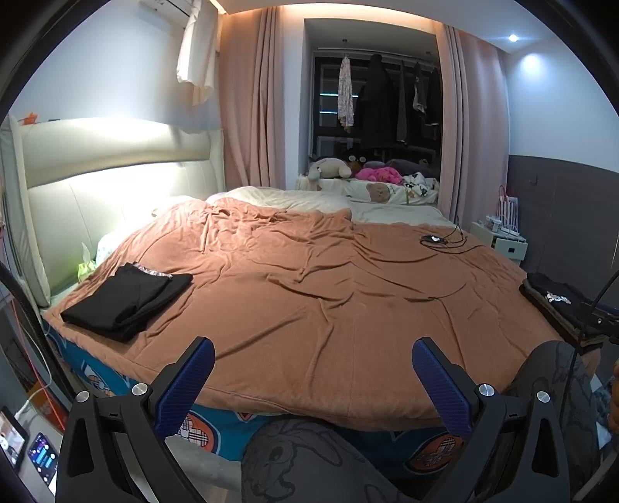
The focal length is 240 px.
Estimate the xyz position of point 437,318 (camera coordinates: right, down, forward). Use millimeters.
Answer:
(294, 115, 486)

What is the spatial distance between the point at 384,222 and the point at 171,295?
44.14 inches

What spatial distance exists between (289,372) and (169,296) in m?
0.368

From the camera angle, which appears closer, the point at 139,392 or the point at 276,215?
the point at 139,392

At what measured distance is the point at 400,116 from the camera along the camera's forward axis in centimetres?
176.0

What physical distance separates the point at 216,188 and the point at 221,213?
2.708ft

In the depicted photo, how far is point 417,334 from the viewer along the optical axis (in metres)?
0.438

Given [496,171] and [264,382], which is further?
[496,171]

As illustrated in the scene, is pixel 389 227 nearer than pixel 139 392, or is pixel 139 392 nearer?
pixel 139 392

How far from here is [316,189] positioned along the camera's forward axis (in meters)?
1.868

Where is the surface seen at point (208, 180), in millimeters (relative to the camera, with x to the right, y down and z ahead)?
(-772, -670, 1607)

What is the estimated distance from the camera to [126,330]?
0.355m

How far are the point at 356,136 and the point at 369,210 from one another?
1230mm

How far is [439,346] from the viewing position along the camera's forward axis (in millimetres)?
399

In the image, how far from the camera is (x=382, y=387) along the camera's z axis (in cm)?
32.5

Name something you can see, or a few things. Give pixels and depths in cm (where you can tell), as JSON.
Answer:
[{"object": "folded black garment", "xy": [123, 302]}, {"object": "padded headboard", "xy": [96, 185]}, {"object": "orange bedspread", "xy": [329, 293], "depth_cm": 59.4}, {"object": "smartphone", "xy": [42, 460]}]

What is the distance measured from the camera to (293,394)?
31.2cm

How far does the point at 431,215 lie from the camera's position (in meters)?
1.482
